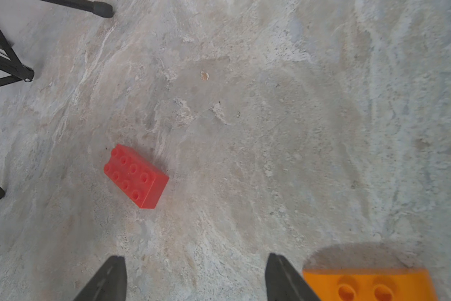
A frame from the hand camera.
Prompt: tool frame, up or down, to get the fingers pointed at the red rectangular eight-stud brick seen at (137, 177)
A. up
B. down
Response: B.

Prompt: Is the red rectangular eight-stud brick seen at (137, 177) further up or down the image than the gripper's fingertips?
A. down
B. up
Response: B.

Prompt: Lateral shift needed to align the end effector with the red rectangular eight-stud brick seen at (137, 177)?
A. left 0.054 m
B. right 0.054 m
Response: A.

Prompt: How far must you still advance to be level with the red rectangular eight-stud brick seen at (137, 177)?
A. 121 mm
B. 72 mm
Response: A.

